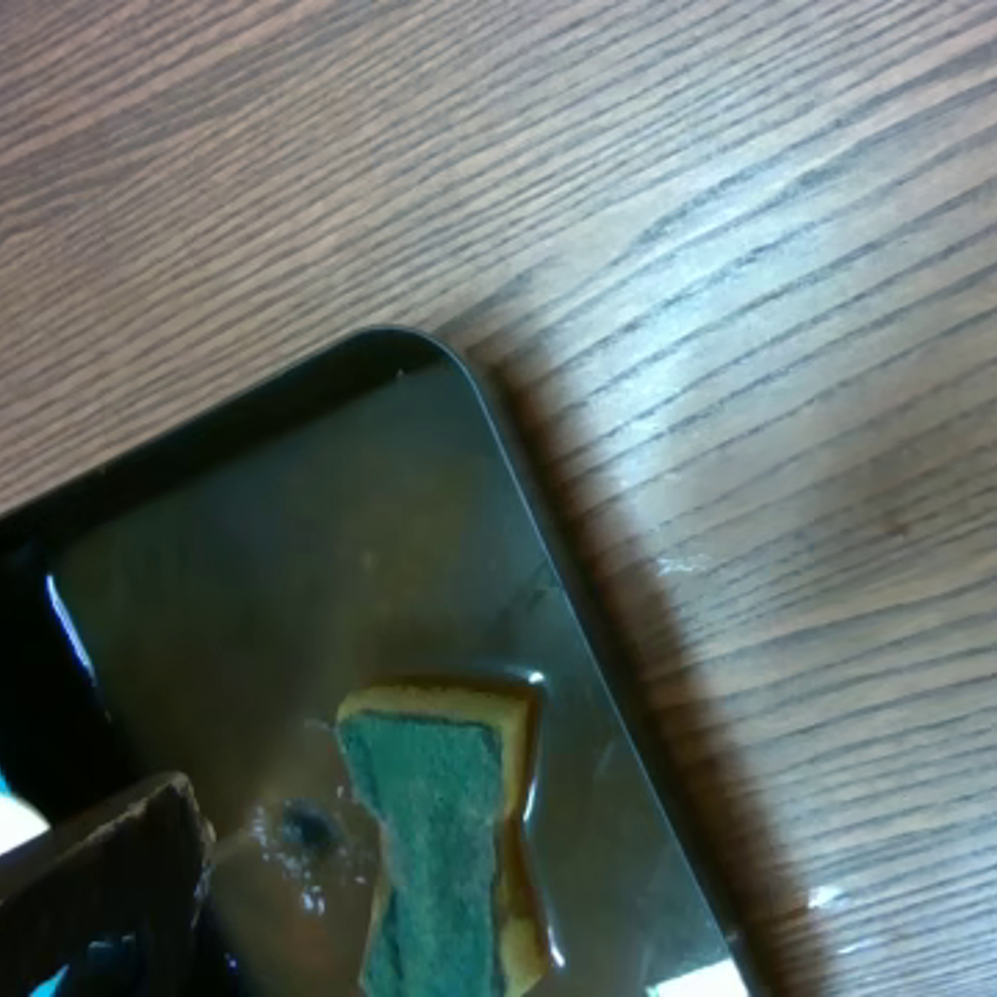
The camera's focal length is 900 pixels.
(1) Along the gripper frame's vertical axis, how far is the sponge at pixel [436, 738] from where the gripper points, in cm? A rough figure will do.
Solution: down 9 centimetres
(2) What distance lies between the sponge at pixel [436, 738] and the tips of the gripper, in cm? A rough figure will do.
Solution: 17 centimetres
